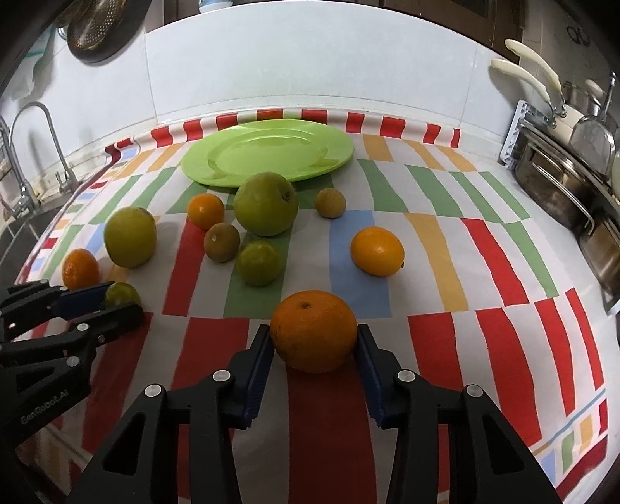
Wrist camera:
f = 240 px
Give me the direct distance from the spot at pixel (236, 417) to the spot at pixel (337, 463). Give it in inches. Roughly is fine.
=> 3 in.
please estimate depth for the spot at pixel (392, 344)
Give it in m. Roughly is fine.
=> 0.13 m.
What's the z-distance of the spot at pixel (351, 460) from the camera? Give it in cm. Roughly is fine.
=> 9 cm.
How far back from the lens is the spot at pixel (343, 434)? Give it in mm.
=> 98 mm.
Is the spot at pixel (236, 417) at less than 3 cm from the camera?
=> Nope.
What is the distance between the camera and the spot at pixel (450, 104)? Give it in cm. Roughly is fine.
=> 31 cm.
